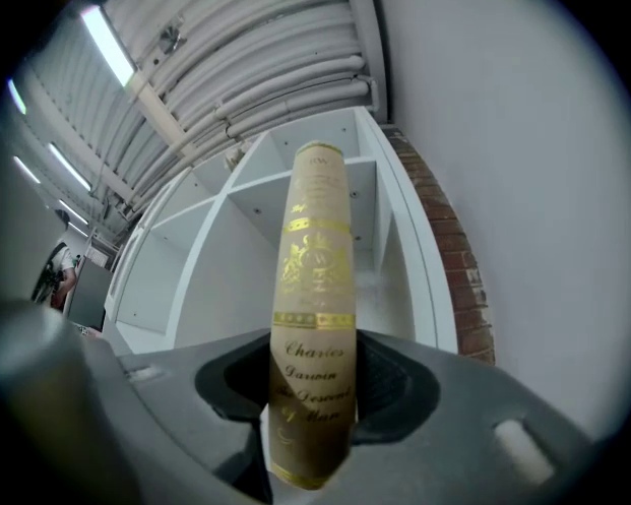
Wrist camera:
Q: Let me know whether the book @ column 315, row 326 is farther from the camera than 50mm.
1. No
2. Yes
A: 2
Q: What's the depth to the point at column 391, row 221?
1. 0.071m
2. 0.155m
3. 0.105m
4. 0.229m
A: 2
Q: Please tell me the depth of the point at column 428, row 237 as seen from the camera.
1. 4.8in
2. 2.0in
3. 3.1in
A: 1
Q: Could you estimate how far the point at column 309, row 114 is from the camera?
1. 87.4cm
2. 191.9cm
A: 1
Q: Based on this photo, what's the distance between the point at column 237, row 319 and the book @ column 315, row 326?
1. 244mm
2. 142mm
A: 1
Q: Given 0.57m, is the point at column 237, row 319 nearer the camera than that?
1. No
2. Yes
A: 2
